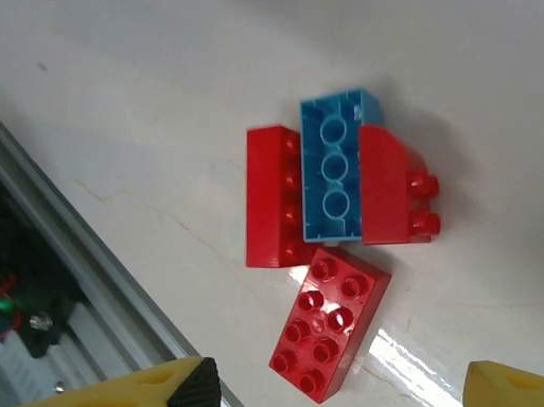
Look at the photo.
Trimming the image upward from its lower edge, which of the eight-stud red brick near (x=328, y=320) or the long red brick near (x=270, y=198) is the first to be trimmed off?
the eight-stud red brick

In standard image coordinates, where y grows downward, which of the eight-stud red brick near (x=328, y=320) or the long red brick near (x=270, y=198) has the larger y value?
the eight-stud red brick

